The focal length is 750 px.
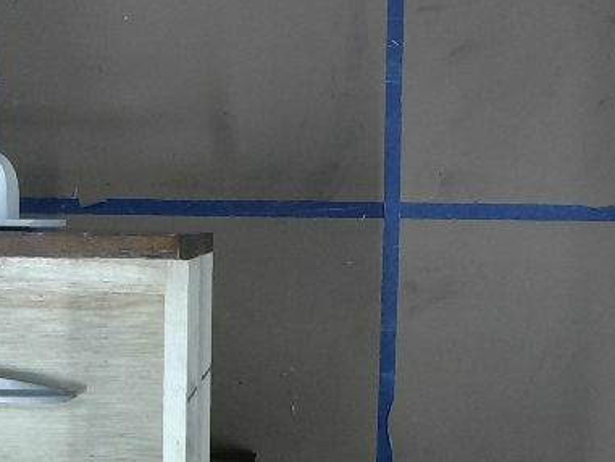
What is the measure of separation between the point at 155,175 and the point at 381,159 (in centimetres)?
13.8

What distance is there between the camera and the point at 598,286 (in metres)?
0.46

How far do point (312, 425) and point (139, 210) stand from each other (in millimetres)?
172

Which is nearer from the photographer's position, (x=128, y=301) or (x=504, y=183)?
(x=128, y=301)

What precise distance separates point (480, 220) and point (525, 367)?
97 mm

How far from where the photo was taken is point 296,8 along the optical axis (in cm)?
44.6

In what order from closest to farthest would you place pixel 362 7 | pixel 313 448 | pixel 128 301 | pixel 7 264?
pixel 7 264, pixel 128 301, pixel 362 7, pixel 313 448

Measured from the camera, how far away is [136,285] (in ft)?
1.07

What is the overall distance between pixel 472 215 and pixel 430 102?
0.07 metres

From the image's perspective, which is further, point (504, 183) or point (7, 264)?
point (504, 183)

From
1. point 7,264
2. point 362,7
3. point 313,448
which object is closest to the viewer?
point 7,264

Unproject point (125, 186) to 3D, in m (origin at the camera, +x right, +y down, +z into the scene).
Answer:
(-0.111, -0.027, 0.460)

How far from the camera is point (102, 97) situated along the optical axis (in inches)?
17.90

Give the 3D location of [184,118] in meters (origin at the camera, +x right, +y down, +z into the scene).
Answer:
(-0.074, -0.068, 0.455)

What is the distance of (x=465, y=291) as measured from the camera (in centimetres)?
46.1

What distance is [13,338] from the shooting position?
0.35m

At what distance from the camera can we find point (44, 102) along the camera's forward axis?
0.46 metres

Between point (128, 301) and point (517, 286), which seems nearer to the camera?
point (128, 301)

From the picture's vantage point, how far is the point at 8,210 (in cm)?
31.0

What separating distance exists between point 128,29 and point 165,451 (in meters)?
0.26

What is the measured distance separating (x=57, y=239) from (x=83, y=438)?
4.46 inches

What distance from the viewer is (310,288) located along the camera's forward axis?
463 mm

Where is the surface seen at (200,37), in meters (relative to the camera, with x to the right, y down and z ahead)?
(-0.063, -0.115, 0.449)
